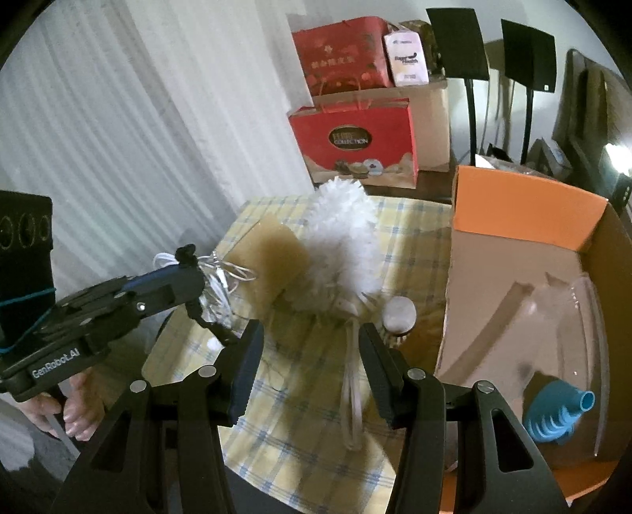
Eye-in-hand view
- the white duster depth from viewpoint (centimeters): 25.6
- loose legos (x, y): can't see any loose legos
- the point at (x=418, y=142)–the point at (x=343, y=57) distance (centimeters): 30.6
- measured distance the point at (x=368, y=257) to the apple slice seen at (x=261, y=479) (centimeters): no apple slice in this image
